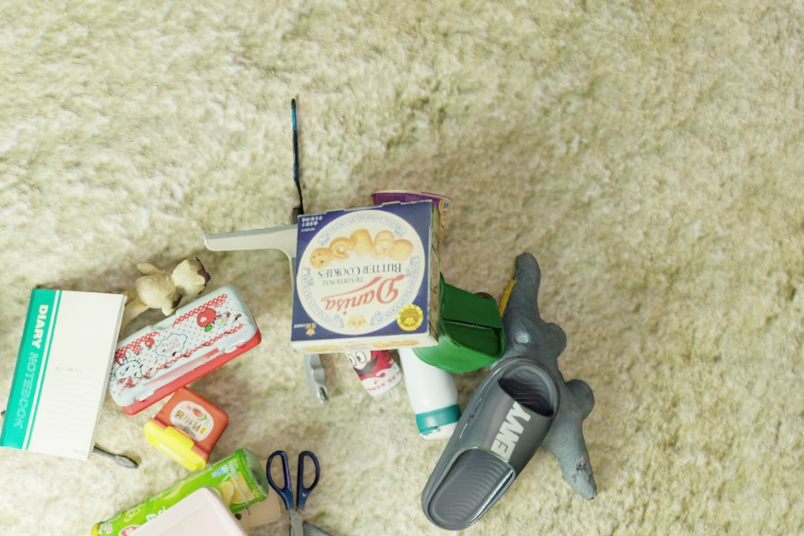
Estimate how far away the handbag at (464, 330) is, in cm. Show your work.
Opposite edges: (480, 293), (451, 373)
Real span across the line of sight ≈ 11.1 cm
Apparent span = √((480 - 451)² + (373 - 293)²) = 85 px
Focal length ≈ 870 px
Depth = focal length · real span / apparent span = 870 · 11.1 / 85 = 113.6 cm
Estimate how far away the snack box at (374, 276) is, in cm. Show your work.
Opposite edges: (369, 207), (369, 350)
Real span across the line of sight ≈ 18.0 cm
Apparent span = 350 - 207 = 143 px
Depth = focal length · real span / apparent span = 870 · 18.0 / 143 = 109.5 cm
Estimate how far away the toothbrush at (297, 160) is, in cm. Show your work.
Opposite edges: (294, 98), (295, 222)
Real span across the line of sight ≈ 17.3 cm
Apparent span = √((295 - 294)² + (222 - 98)²) = 124 px
Depth = focal length · real span / apparent span = 870 · 17.3 / 124 = 121.4 cm
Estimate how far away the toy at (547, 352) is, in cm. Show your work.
Opposite edges: (508, 283), (597, 493)
Real span across the line of sight ≈ 31.1 cm
Apparent span = √((597 - 508)² + (493 - 283)²) = 228 px
Depth = focal length · real span / apparent span = 870 · 31.1 / 228 = 118.7 cm
